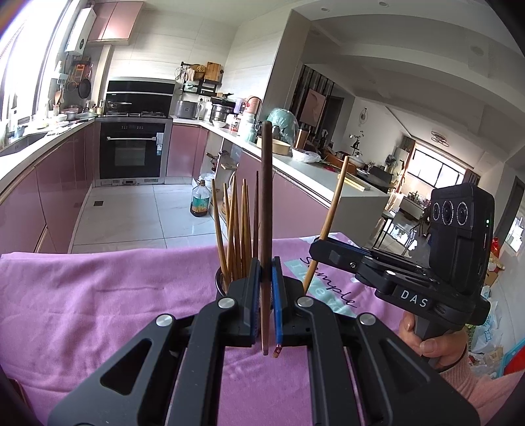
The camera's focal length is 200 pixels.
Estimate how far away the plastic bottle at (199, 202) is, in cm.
181.1
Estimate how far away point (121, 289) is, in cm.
23.8
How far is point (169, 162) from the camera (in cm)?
203.5
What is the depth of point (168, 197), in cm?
191.1
